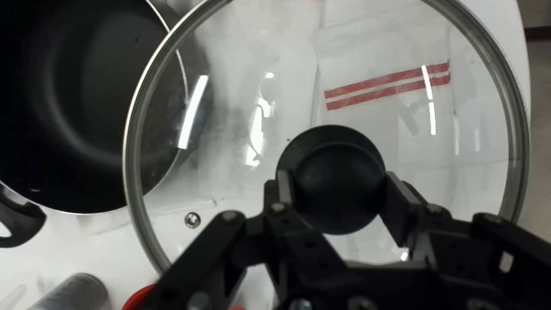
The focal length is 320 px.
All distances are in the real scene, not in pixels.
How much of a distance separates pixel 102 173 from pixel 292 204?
1.187ft

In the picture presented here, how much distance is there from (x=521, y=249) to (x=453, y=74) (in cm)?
32.4

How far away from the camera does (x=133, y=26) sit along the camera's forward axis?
38.1cm

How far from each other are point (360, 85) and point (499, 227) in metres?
0.289

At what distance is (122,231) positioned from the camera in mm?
459

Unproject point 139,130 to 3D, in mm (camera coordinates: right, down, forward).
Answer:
(-88, -17, 204)

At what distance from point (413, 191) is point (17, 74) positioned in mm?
459

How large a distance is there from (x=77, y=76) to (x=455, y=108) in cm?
47.2

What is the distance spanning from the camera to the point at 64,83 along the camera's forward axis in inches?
15.89

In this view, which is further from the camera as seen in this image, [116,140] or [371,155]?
[116,140]

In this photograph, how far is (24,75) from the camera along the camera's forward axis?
0.388m

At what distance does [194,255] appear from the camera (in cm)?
9.7

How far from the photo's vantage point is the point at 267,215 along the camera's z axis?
12.1 centimetres

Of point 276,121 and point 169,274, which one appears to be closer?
point 169,274

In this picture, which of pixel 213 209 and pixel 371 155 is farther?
pixel 213 209

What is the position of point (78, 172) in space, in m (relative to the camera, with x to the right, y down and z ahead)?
(-0.251, 0.020, 0.403)

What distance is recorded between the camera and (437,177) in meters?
0.406

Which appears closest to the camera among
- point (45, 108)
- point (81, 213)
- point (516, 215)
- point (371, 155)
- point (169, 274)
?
point (169, 274)

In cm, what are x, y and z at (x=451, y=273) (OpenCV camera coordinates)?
(4.8, 3.2, 8.6)

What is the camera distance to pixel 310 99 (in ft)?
1.272

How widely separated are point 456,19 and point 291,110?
221 mm

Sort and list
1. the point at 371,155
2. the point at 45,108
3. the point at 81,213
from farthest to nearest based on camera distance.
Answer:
the point at 45,108, the point at 81,213, the point at 371,155

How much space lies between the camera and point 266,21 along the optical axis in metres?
0.370
